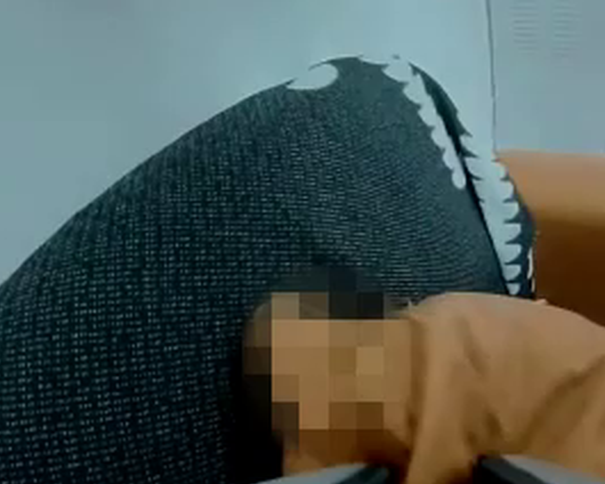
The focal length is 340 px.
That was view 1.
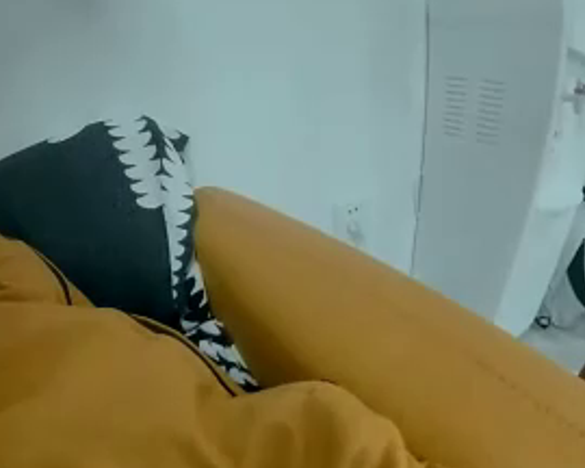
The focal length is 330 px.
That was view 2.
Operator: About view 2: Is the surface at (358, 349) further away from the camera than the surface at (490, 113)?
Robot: No.
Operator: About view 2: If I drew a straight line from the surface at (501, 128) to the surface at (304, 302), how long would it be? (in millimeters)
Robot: 555 mm.
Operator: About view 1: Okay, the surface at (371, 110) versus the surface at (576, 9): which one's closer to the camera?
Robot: The surface at (371, 110).
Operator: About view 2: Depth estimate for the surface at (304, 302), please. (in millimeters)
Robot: 216 mm.
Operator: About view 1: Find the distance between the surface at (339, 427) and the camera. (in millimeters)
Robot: 105 mm.
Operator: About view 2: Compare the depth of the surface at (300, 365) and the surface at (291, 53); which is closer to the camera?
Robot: The surface at (300, 365).
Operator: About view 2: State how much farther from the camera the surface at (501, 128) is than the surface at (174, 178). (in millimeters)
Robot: 164 mm.
